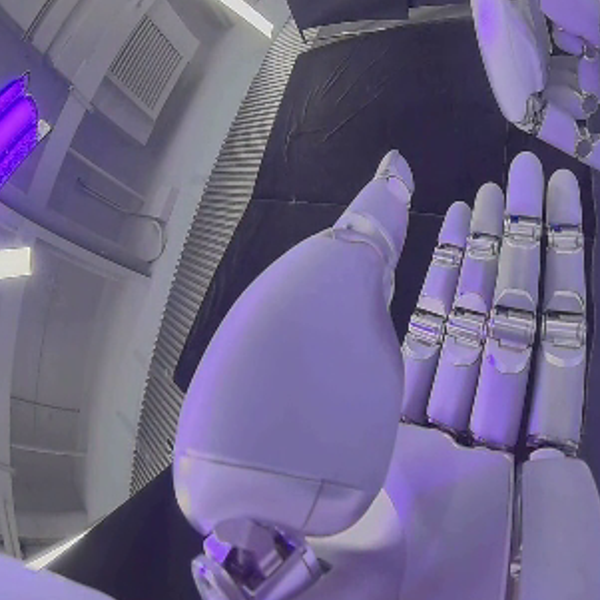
Which is nearest the camera out of point (224, 198) and point (443, 116)?
Answer:
point (443, 116)
Distance, point (194, 254) to point (407, 108) in millimeters? Number only.
Answer:
1325
How far does point (130, 202) lie from the point of view of this shot in millimeters? Number only.
Answer:
1934
